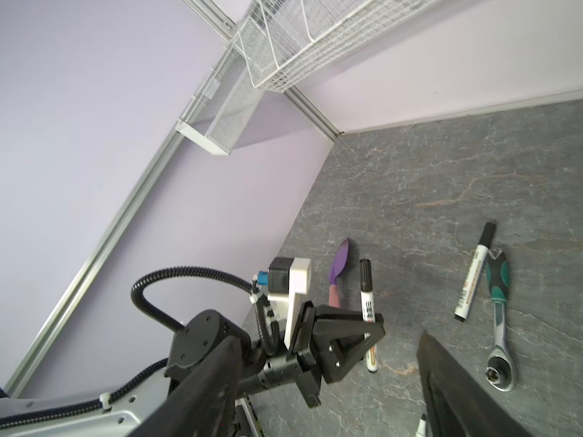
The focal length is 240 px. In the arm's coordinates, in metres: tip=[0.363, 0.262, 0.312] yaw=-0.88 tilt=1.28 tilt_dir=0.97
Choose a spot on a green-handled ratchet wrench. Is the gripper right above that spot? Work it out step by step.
Green-handled ratchet wrench: at (501, 377)
Spot straight below the gripper: (519, 406)
Gap right in the picture ≈ -0.001 m
Gap up in the picture ≈ 0.022 m
Picture right, in the arm's axes = (cos(yaw), sin(yaw)) = (cos(-0.88), sin(-0.88)) = (0.637, -0.771)
Picture up, in the arm's axes = (-sin(yaw), cos(yaw)) = (0.771, 0.637)
Move = gap right · picture right + gap up · picture up = -0.001 · (0.637, -0.771) + 0.022 · (0.771, 0.637) = (0.016, 0.015) m
Goal = tip + move = (0.363, 0.262) + (0.016, 0.015) = (0.379, 0.277) m
Distance to move = √(0.016² + 0.015²) = 0.022 m
Lined up (within 0.02 m)? 0.022 ≥ 0.02, so no
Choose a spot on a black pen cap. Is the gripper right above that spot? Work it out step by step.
Black pen cap: at (489, 231)
Spot straight below the gripper: (519, 406)
Gap right in the picture ≈ 0.046 m, after correcting for the viewing angle (in raw pixels, the point is left of the landing spot)
Gap up in the picture ≈ 0.185 m
Picture right, in the arm's axes = (cos(yaw), sin(yaw)) = (cos(-0.88), sin(-0.88)) = (0.637, -0.771)
Picture up, in the arm's axes = (-sin(yaw), cos(yaw)) = (0.771, 0.637)
Move = gap right · picture right + gap up · picture up = 0.046 · (0.637, -0.771) + 0.185 · (0.771, 0.637) = (0.172, 0.082) m
Goal = tip + move = (0.363, 0.262) + (0.172, 0.082) = (0.535, 0.344) m
Distance to move = √(0.172² + 0.082²) = 0.191 m
Lined up (within 0.02 m)? 0.191 ≥ 0.02, so no
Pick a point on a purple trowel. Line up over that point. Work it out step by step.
Purple trowel: at (340, 255)
Spot straight below the gripper: (519, 406)
Gap right in the picture ≈ -0.217 m
Gap up in the picture ≈ 0.248 m
Picture right, in the arm's axes = (cos(yaw), sin(yaw)) = (cos(-0.88), sin(-0.88)) = (0.637, -0.771)
Picture up, in the arm's axes = (-sin(yaw), cos(yaw)) = (0.771, 0.637)
Move = gap right · picture right + gap up · picture up = -0.217 · (0.637, -0.771) + 0.248 · (0.771, 0.637) = (0.053, 0.325) m
Goal = tip + move = (0.363, 0.262) + (0.053, 0.325) = (0.416, 0.587) m
Distance to move = √(0.053² + 0.325²) = 0.329 m
Lined up to begin with (within 0.02 m)? 0.329 ≥ 0.02, so no
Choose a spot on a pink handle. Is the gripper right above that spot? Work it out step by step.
Pink handle: at (333, 295)
Spot straight below the gripper: (519, 406)
Gap right in the picture ≈ -0.239 m
Gap up in the picture ≈ 0.174 m
Picture right, in the arm's axes = (cos(yaw), sin(yaw)) = (cos(-0.88), sin(-0.88)) = (0.637, -0.771)
Picture up, in the arm's axes = (-sin(yaw), cos(yaw)) = (0.771, 0.637)
Move = gap right · picture right + gap up · picture up = -0.239 · (0.637, -0.771) + 0.174 · (0.771, 0.637) = (-0.018, 0.295) m
Goal = tip + move = (0.363, 0.262) + (-0.018, 0.295) = (0.345, 0.557) m
Distance to move = √((-0.018)² + 0.295²) = 0.296 m
Lined up (within 0.02 m)? 0.296 ≥ 0.02, so no
